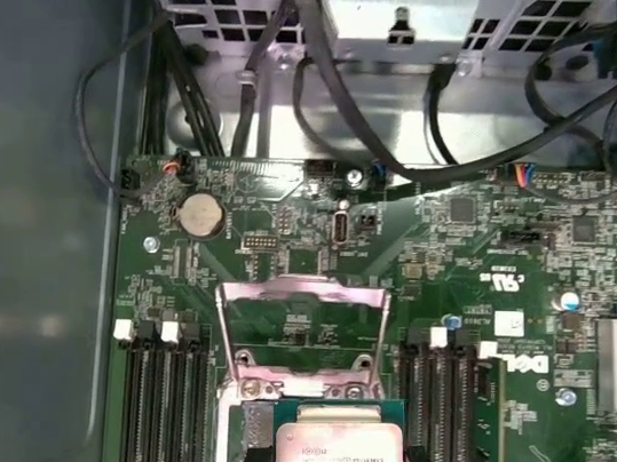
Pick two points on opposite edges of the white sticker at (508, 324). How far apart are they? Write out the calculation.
Real size ≈ 1.3 cm
Edges: (495, 324), (523, 324)
Apparent size = 523 - 495 = 28 px
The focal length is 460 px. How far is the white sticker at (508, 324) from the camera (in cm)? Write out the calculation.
Distance from the camera = focal length × real size / apparent size = 460 × 1.3 / 28 = 21.4 cm
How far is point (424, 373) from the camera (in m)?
0.205
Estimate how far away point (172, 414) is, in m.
0.205
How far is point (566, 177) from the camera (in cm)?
21.6
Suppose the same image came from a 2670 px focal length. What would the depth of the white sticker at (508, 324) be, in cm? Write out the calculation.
Distance from the camera = focal length × real size / apparent size = 2670 × 1.3 / 28 = 124.0 cm
